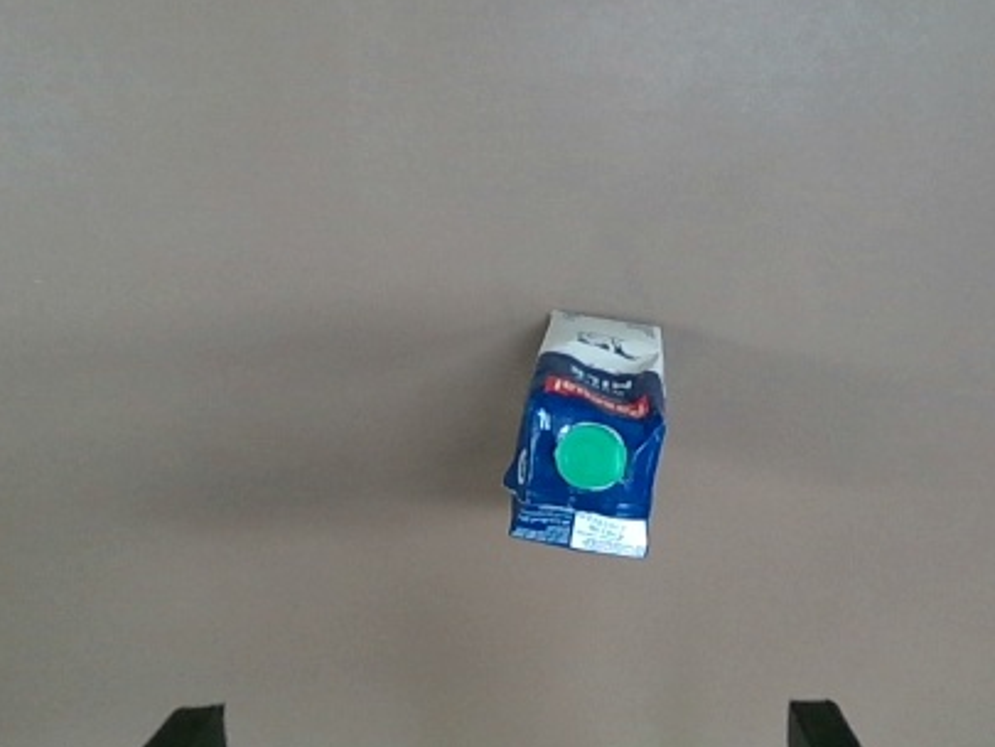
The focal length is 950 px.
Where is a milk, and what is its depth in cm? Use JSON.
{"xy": [590, 470], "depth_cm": 46.0}
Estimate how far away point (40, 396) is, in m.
0.669
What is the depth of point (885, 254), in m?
0.629
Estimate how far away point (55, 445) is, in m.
0.677
